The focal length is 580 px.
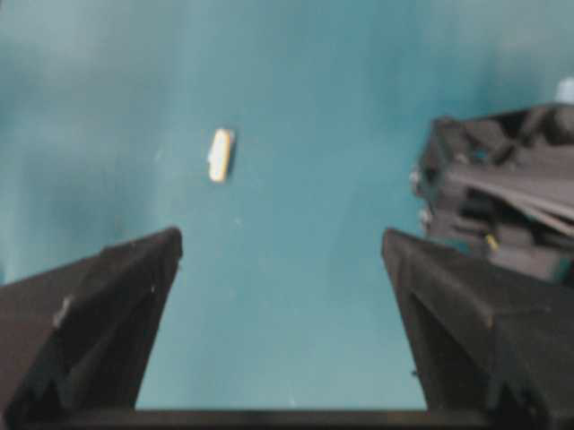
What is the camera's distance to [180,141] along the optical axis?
1.038 feet

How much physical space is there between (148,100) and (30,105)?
0.207 ft

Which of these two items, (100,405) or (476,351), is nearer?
(476,351)

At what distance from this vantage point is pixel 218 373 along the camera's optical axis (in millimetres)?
320

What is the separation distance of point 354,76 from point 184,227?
12.4cm

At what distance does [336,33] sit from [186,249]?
0.14 meters

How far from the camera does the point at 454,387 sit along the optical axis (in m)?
0.12

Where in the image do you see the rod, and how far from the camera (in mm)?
(221, 155), 310 mm

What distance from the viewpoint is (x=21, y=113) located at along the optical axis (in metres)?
0.31

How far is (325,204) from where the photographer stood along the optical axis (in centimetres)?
31.8

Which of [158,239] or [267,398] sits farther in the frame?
[267,398]

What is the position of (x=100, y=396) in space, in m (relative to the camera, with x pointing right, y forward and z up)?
(-0.038, 0.120, -0.036)

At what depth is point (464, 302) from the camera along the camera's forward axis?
10.1 cm

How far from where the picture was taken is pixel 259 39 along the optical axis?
0.32m

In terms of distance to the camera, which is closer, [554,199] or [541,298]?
[541,298]

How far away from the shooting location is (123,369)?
0.431ft

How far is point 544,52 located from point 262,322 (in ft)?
0.71

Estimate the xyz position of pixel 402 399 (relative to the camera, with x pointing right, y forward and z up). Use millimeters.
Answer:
(66, 322, -97)
